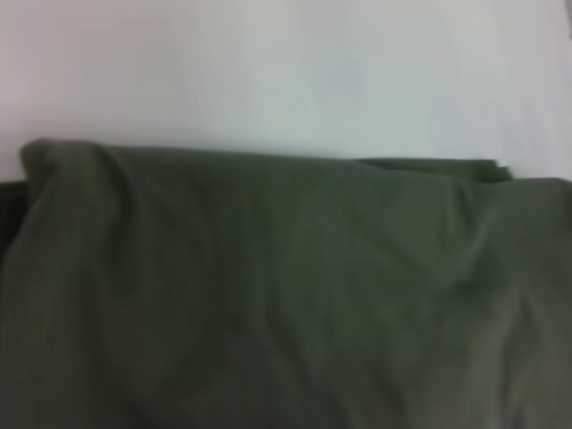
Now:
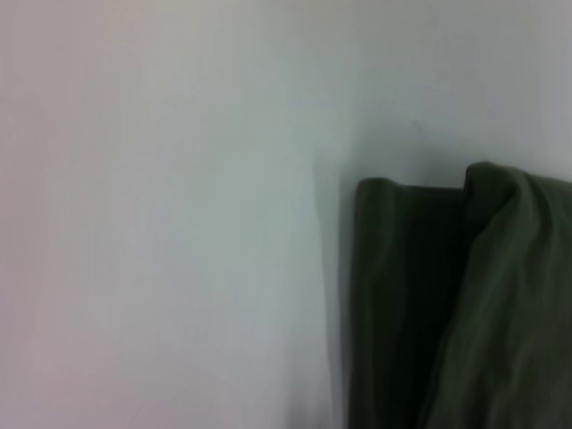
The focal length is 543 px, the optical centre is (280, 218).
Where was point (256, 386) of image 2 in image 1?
out of view
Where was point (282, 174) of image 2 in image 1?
out of view
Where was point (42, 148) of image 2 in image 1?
out of view
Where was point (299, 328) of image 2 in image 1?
out of view
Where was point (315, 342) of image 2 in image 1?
out of view
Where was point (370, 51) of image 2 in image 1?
out of view
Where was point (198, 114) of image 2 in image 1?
out of view
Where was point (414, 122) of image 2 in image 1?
out of view
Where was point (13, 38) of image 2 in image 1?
out of view
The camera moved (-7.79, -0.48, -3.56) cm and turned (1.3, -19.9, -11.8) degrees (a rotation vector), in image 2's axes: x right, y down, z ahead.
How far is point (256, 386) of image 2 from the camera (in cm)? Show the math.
Match in image 1: out of view, so can't triangulate
Depth by eye ≈ 17.0 cm
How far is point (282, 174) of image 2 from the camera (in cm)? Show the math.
Match in image 1: out of view, so can't triangulate
Depth by eye ≈ 18.2 cm
